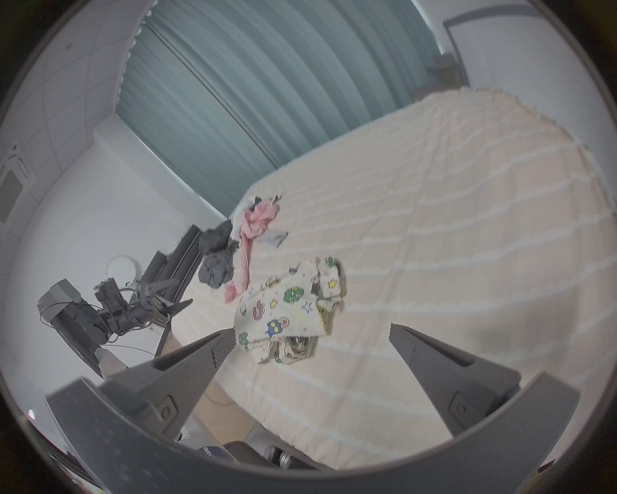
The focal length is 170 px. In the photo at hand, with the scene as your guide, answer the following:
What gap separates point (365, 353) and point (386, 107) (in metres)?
1.537

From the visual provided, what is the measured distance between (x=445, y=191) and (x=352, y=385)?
431mm

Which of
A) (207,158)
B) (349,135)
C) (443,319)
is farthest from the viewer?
(207,158)

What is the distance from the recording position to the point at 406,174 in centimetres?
42.0

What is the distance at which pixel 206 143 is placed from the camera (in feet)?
5.078

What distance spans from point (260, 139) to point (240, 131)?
0.227 metres

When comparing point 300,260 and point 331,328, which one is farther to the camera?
point 300,260

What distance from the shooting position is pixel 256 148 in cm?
151.7

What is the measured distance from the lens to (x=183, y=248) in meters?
2.153

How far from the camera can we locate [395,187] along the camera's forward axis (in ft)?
1.379

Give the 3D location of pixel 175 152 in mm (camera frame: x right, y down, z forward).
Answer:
(-1799, -1281, 1689)

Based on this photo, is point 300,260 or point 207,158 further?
point 207,158

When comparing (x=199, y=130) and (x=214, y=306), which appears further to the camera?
(x=199, y=130)

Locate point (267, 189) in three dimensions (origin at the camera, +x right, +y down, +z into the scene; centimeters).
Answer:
(-30.8, -42.6, 118.5)

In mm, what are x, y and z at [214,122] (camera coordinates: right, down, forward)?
(-967, -1278, 1325)

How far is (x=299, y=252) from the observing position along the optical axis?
1.648 ft

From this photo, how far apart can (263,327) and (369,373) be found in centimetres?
23.2

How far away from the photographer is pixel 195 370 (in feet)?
0.175

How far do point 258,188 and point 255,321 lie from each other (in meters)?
1.264

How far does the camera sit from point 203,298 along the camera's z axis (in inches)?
29.21

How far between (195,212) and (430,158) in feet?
9.670

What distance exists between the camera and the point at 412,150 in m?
0.458

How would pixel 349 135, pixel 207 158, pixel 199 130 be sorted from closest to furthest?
pixel 349 135
pixel 199 130
pixel 207 158
